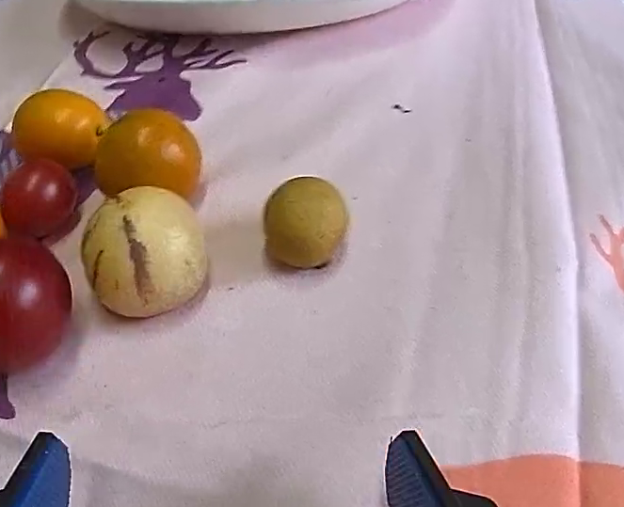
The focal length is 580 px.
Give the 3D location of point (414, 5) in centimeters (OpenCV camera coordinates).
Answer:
(6.5, -14.8, 32.3)

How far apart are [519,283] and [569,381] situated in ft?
0.122

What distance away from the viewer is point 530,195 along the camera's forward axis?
20.6cm

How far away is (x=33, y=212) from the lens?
0.184 meters

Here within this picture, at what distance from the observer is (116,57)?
11.36 inches

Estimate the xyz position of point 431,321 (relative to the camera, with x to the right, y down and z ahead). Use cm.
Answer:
(3.6, 2.0, 17.0)

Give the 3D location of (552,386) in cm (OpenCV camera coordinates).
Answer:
(7.0, 3.6, 15.2)

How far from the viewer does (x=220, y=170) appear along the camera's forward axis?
220mm

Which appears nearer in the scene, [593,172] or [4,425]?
[4,425]

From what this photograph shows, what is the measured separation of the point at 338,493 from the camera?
0.133 meters

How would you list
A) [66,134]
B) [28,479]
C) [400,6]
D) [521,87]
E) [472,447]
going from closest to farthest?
[28,479], [472,447], [66,134], [521,87], [400,6]

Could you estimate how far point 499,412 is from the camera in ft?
0.484

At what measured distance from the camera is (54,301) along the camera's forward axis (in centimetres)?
14.7

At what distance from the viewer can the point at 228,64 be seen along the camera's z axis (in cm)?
27.1

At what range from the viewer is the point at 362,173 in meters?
0.218

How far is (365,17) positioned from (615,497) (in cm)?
26.8

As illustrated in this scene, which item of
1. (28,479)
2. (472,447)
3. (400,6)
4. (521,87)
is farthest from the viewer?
(400,6)

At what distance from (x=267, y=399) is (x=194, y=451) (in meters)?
0.025

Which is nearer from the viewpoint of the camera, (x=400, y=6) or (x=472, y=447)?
(x=472, y=447)

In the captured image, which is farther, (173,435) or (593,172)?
(593,172)

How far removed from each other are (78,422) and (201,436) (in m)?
0.036

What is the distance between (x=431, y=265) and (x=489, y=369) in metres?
0.041

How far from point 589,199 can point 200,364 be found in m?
0.154
